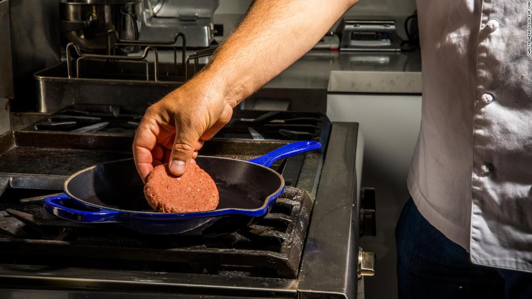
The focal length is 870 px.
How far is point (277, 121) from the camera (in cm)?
156.4
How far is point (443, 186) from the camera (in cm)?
131.2
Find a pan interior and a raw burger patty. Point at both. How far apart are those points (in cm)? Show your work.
Pan interior: at (132, 195), depth ≈ 117.1 cm
Raw burger patty: at (181, 191), depth ≈ 109.6 cm
Gap in the image plane ≈ 7.3 cm
Depth gap = 117.1 − 109.6 = 7.5 cm
Total distance = √(gap in the image plane² + depth gap²) = √(7.3² + 7.5²) = 10.5 cm
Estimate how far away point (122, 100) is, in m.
1.659
